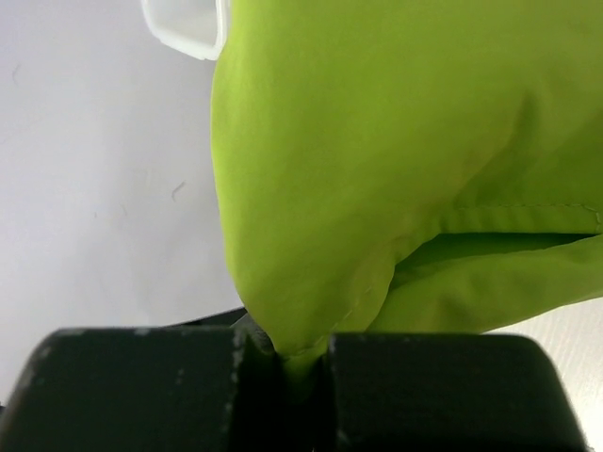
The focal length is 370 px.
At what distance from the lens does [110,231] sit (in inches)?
22.52

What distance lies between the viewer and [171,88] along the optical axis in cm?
55.4

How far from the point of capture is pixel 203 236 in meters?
0.677

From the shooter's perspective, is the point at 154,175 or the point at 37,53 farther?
the point at 154,175

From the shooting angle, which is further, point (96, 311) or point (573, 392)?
point (96, 311)

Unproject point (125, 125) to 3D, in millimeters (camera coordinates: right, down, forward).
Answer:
(-279, -147, 534)

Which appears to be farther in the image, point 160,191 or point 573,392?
point 160,191

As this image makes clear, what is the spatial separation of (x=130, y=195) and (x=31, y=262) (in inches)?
6.80

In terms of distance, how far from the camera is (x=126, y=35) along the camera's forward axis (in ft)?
1.624

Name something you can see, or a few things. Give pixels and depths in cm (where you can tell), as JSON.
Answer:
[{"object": "basket", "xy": [188, 24], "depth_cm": 51.8}, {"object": "green shorts", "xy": [377, 141]}]

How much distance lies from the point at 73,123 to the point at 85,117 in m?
0.019

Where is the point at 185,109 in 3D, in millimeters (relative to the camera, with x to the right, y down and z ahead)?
(-202, -185, 578)

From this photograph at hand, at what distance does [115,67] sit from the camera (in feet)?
1.641

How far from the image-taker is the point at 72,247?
0.544 metres

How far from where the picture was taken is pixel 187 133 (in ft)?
1.945

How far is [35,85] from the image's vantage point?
1.489ft

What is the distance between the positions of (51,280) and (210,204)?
0.282 m

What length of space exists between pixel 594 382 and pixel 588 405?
2.6cm
